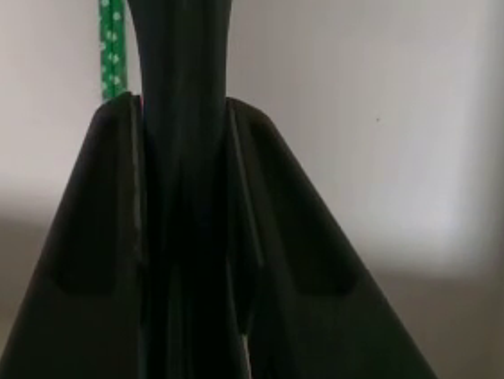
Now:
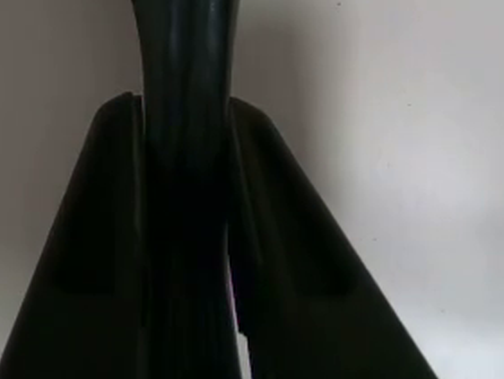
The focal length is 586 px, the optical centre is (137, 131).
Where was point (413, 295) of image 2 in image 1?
[367, 66]
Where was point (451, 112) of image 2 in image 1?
out of view
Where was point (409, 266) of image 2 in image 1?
[368, 52]
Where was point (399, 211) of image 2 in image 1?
[367, 25]
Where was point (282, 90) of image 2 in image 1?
out of view
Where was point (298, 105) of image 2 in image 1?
out of view
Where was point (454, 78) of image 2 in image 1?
out of view
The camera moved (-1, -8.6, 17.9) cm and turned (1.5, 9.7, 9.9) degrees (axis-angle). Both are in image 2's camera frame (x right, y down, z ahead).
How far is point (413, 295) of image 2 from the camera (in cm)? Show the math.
Same point in image 1: (367, 66)
Lens distortion: small
Corrected for the turn = (367, 66) rotated by (-1.5, -9.7, -9.9) degrees = (246, 56)
Disparity in y = 56 - 295 = -239 px
Pixels from centre = 56 - 131 = -75 px
Depth = (focal length * move down - pixels from centre * move ahead) / disparity = (586 * (-8.6) - (-75) * 17.9) / (-239) = (-5039.6 - (-1342.5)) / (-239) = -3697.1 / (-239) = 15.5 cm
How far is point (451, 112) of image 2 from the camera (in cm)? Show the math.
Same point in image 1: out of view, so can't triangulate
Depth by eye ~ 14.9 cm
